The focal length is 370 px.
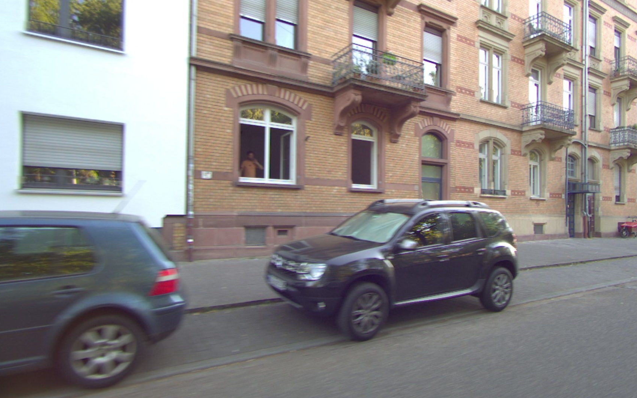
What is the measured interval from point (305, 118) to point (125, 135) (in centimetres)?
463

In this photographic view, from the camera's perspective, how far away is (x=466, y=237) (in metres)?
5.54

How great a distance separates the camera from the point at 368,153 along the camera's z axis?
1505 centimetres

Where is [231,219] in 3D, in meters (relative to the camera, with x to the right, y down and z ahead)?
(-2.19, 0.50, 9.35)

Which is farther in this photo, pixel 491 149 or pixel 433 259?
pixel 491 149

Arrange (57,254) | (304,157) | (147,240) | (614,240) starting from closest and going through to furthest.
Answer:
(57,254), (147,240), (304,157), (614,240)

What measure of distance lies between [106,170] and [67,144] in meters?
0.89

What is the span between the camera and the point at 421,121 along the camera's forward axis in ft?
42.3

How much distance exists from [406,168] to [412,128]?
138 centimetres

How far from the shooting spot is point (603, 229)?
768 inches

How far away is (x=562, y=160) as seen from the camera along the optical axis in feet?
57.1

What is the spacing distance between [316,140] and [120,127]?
198 inches

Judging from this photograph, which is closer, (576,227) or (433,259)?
(433,259)

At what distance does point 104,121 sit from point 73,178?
135 centimetres

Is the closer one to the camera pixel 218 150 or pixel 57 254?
pixel 57 254

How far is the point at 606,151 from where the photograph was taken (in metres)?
19.9

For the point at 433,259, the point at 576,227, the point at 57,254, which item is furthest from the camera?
the point at 576,227

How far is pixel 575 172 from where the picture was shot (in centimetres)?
1837

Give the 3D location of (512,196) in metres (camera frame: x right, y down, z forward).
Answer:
(8.28, -0.10, 15.58)

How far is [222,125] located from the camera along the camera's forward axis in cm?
933

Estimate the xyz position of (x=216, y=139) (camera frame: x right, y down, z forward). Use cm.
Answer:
(-254, -143, 927)

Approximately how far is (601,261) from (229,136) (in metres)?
11.2

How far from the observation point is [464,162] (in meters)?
14.0
